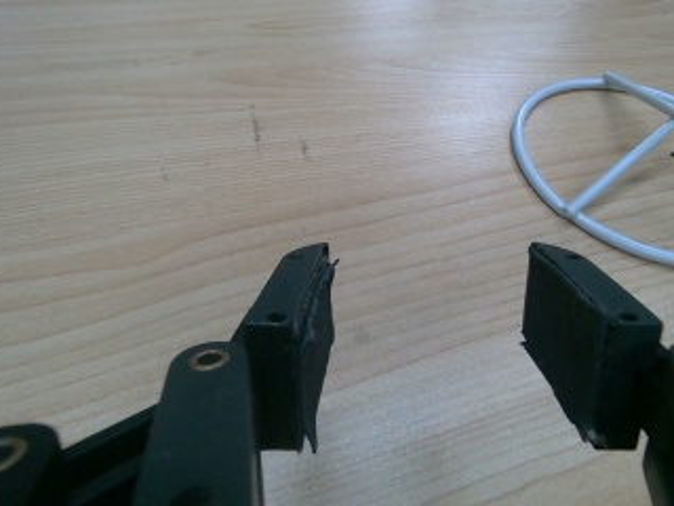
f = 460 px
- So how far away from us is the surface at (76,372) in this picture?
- about 15.7 cm
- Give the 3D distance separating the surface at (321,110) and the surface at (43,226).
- about 13.4 cm
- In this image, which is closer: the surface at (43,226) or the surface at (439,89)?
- the surface at (43,226)
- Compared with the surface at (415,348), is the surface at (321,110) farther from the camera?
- yes
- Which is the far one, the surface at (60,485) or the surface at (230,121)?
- the surface at (230,121)
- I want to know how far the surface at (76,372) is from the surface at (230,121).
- about 13.3 cm
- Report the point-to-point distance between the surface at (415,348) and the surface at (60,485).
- about 12.0 cm
